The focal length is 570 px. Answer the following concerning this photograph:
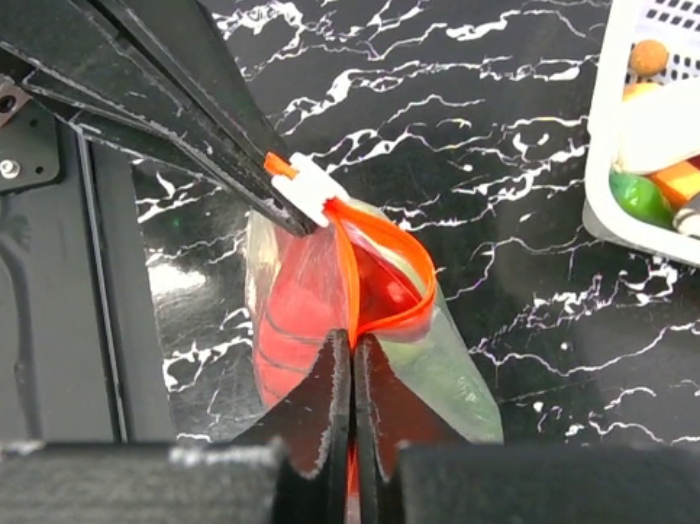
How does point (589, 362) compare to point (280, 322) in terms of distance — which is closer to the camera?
point (280, 322)

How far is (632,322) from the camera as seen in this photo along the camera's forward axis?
423mm

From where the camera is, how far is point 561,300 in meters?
0.426

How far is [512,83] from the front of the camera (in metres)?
0.468

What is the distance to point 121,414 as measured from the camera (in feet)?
1.318

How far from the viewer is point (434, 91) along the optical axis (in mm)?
465

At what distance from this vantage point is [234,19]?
0.476 meters

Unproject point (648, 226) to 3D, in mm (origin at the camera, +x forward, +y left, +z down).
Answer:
(331, -176, -21)

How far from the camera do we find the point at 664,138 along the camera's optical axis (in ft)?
1.238

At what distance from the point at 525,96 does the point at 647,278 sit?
17.5cm

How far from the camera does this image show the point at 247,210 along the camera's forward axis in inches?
17.20

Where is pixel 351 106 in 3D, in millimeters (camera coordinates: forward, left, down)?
(460, -1, -126)

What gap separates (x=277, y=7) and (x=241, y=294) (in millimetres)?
246

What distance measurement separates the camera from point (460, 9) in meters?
0.484

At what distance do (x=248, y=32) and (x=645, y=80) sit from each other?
0.328 m

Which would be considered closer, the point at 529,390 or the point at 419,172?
the point at 529,390

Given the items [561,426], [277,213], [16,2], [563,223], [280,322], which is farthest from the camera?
[563,223]

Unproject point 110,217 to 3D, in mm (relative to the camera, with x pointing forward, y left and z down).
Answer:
(436, 183, -34)

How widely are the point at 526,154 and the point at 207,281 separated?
0.269 meters

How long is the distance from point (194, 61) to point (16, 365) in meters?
0.366

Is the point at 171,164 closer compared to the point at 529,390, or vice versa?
the point at 171,164

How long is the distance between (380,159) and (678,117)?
211 millimetres

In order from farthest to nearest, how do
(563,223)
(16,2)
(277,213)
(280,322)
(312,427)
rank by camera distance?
(563,223) > (280,322) > (277,213) > (16,2) > (312,427)
